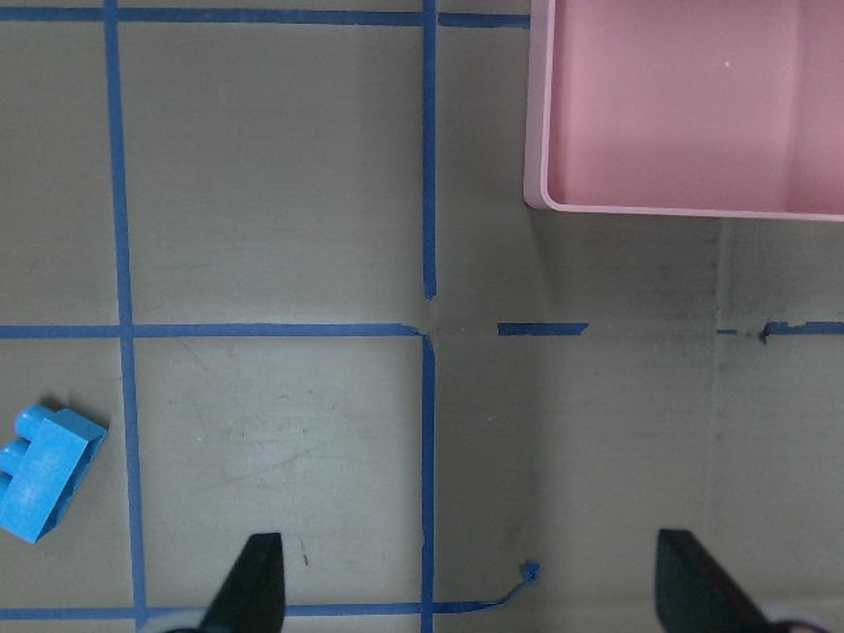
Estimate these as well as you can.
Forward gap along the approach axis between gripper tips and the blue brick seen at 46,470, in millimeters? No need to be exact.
About 294 mm along the axis.

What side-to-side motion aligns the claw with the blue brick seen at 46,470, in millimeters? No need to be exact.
Something like 304 mm left.

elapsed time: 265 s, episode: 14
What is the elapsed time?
265 s

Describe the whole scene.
A grey-brown surface is marked with a grid of blue tape, some of it broken or peeling on the right. A blue toy brick lies at the left, and an empty-looking pink container is partly in view at the top right. Two dark gripper fingers reach in from the bottom edge.

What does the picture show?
A blue toy brick and a pink plastic container sit on a grey-brown surface marked with blue tape, with dark gripper fingers at the bottom edge.

